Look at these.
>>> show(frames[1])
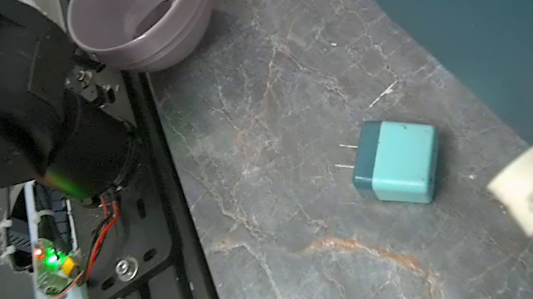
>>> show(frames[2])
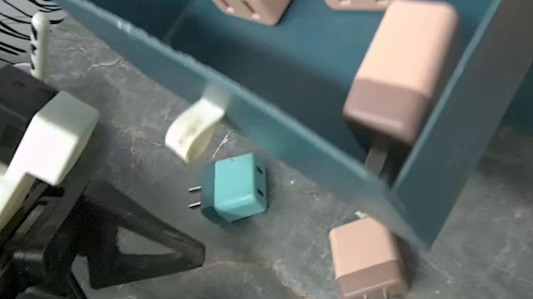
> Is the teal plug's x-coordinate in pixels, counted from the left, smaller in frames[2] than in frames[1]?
yes
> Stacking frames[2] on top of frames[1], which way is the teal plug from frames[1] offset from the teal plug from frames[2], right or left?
right
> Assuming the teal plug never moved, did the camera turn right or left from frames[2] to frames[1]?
left
